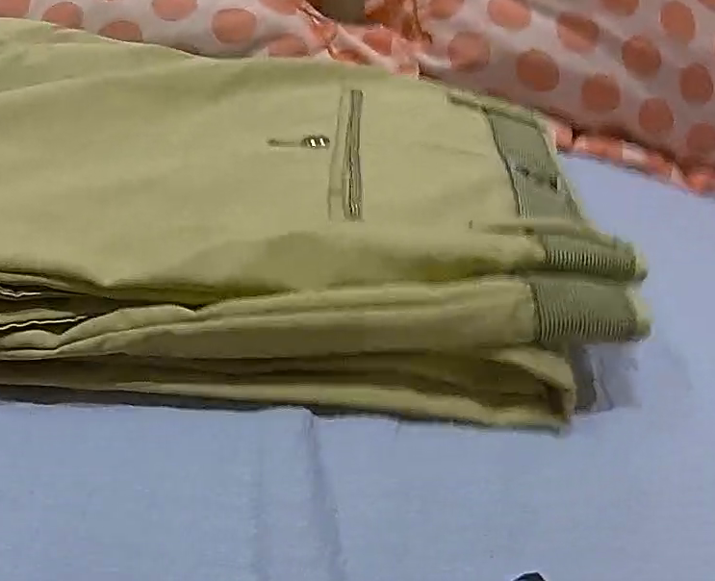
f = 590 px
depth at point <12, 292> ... 13.6 centimeters.
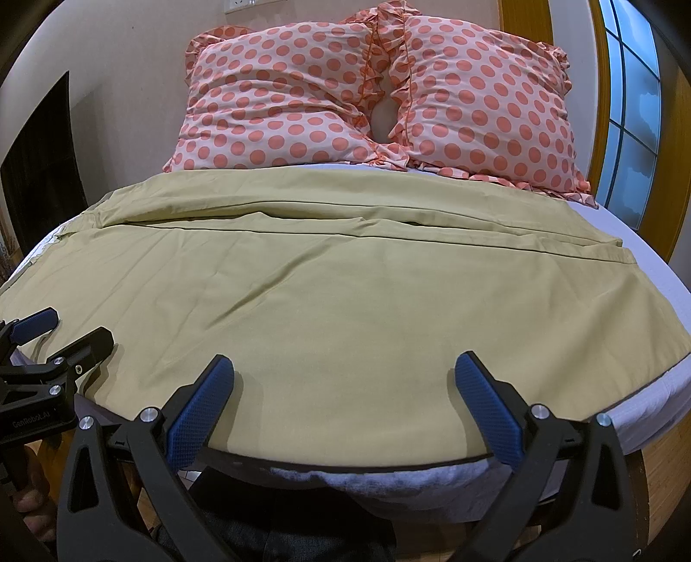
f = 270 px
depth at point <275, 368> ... 11.7 centimeters.
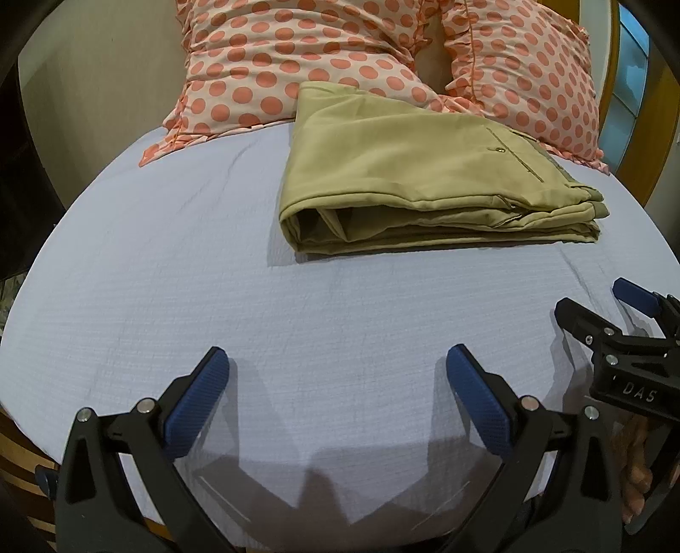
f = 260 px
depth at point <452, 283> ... 13.8 centimeters.
